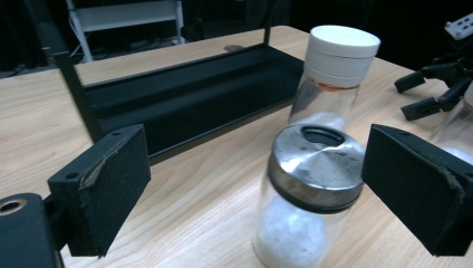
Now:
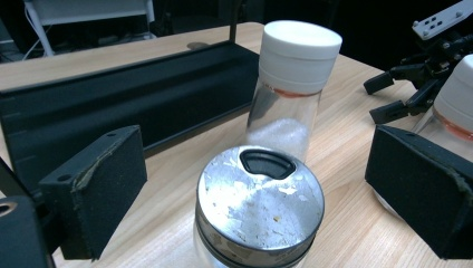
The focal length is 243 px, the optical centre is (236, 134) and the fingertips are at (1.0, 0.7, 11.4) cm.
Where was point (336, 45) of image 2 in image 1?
[375, 45]
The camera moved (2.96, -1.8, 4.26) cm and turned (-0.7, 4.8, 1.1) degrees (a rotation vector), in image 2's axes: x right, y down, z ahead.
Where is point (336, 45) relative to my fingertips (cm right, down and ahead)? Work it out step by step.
Same point in image 1: (375, 45)
Lens distortion: small, but the shift is too small to rely on once the turn is undone
Depth by eye ≈ 18.5 cm
Right of the camera = (x - centre x) * depth / focal length = (336 - 236) * 18.5 / 243 = 7.6 cm
Down from the camera = (y - centre y) * depth / focal length = (45 - 134) * 18.5 / 243 = -6.8 cm
Offset = (right, down, depth) - fingertips = (7.6, -6.8, 18.5) - (1.0, 0.7, 11.4) = (6.6, -7.5, 7.1) cm
Between the fingers? no
